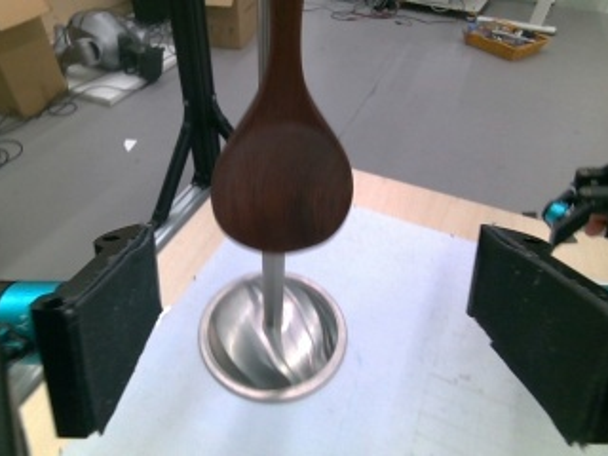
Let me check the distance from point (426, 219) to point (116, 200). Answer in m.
1.24 m
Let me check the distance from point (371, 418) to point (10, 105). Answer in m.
2.11 m
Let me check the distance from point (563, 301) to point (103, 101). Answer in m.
2.20 m
